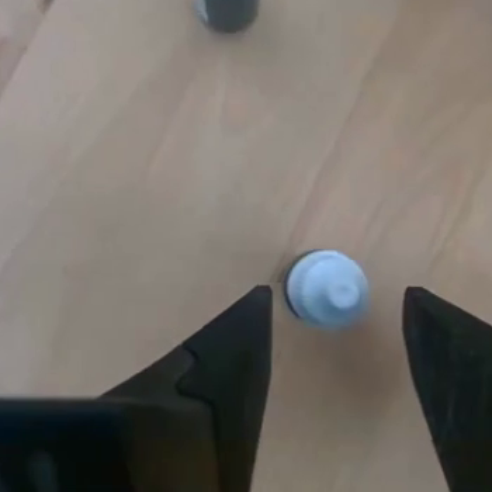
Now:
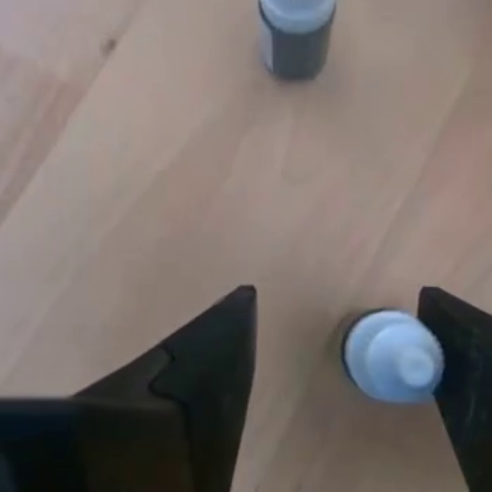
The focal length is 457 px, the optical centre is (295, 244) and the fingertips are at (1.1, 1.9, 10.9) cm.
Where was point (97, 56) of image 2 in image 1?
[35, 11]
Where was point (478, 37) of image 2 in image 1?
out of view
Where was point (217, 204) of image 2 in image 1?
[160, 160]
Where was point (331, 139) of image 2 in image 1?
[265, 90]
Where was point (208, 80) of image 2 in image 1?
[146, 34]
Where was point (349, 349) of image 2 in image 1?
[289, 284]
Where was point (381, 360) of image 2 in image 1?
[315, 290]
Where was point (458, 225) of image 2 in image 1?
[380, 170]
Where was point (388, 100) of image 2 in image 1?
[317, 50]
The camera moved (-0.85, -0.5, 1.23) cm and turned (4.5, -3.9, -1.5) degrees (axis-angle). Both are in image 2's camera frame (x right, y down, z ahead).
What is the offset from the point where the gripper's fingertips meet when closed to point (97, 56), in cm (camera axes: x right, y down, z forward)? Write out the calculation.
Match in image 1: (35, 11)
Lens distortion: small
Without the rotation = (35, 11) rotated by (-4.5, 3.9, 1.5) degrees = (88, 56)
Parallax in x = 88 - 97 = -9 px, too small to triangulate
Depth by eye ≈ 12.8 cm
Right of the camera = (x - centre x) · depth / focal length = (97 - 295) · 12.8 / 457 = -5.5 cm
Down from the camera = (y - centre y) · depth / focal length = (56 - 244) · 12.8 / 457 = -5.3 cm
From the fingertips = (right, down, depth) - fingertips = (-5.5, -5.3, 12.8) - (1.1, 1.9, 10.9) = (-6.6, -7.2, 1.9) cm
Would the fingertips close on that exact spot? no
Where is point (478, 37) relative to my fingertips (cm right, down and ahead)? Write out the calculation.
Match in image 1: out of view, so can't triangulate
Depth by eye ≈ 13.3 cm
Right of the camera = (x - centre x) · depth / focal length = (478 - 295) · 13.3 / 457 = 5.3 cm
Down from the camera = (y - centre y) · depth / focal length = (37 - 244) · 13.3 / 457 = -6.0 cm
From the fingertips = (right, down, depth) - fingertips = (5.3, -6.0, 13.3) - (1.1, 1.9, 10.9) = (4.2, -7.9, 2.4) cm
Would the fingertips close on that exact spot? no
